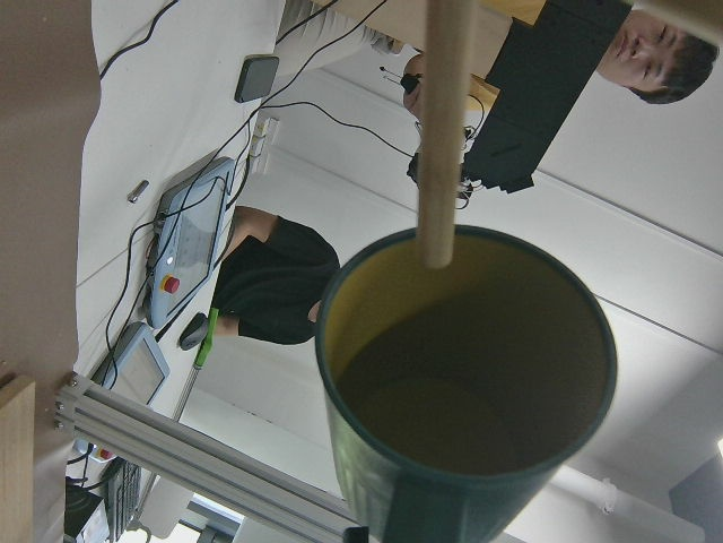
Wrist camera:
In three-dimensional space, how far apart are the point at (677,313) and the thin dowel peg at (443,126) in centimeters? 272.6 cm.
Ranking the point at (441,75) and the point at (171,393) by distance from the camera, which comes out farther? The point at (171,393).
How far off is the thin dowel peg at (443,126) from whoever took this picture in centimeters? 11.2 cm.
Roughly how much farther back than the point at (53,483) is the point at (184,365) in centimeters? 78.5 cm.
Estimate the distance from the camera to the point at (10,268). Give it in centimeters. 39.2 cm.
